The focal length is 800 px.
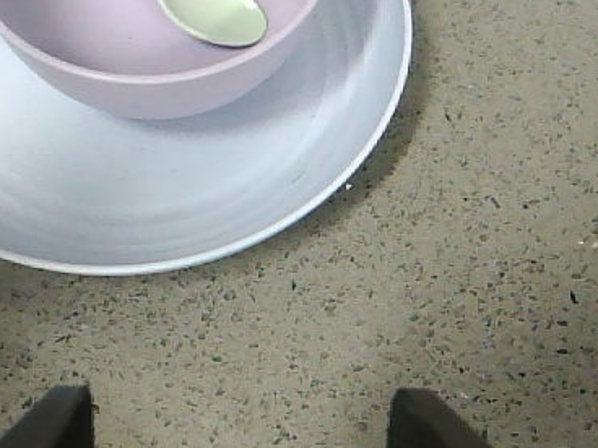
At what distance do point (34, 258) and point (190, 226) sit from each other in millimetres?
56

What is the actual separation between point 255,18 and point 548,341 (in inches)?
6.64

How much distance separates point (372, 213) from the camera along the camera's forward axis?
0.310 meters

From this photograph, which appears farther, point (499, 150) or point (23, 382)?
point (499, 150)

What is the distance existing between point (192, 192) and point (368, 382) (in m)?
0.095

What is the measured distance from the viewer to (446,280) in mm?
299

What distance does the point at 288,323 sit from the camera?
0.946 ft

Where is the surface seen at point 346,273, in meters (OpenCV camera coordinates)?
(0.018, 0.018, 0.298)

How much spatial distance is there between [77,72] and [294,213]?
87mm

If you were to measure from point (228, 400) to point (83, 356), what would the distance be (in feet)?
0.175

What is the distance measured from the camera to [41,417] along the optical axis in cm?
10.1

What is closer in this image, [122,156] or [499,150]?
[122,156]

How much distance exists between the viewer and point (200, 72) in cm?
26.7

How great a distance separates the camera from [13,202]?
0.953ft

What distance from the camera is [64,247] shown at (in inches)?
10.97

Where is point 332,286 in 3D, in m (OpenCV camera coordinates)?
(0.012, 0.023, 0.296)

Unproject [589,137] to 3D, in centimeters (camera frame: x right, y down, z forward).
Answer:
(11.4, -3.4, 33.1)

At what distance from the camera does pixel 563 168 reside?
12.75 inches

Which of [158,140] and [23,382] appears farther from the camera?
[158,140]

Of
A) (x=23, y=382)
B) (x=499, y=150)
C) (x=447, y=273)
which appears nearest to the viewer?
(x=23, y=382)

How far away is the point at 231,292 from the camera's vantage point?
0.959ft

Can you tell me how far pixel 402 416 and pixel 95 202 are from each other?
8.19 inches

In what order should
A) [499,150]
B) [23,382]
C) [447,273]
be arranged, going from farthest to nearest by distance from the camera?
[499,150]
[447,273]
[23,382]
